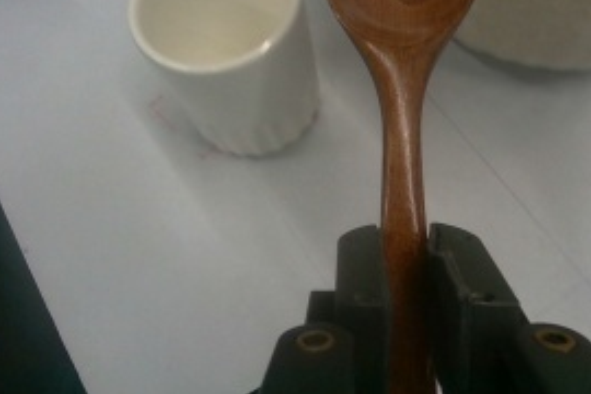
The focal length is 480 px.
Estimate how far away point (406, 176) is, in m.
0.095
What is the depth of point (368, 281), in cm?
7.7
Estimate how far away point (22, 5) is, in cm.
26.3
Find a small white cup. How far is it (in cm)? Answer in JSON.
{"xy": [219, 27], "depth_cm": 21.3}
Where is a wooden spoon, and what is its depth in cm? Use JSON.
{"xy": [399, 14], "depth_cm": 10.0}
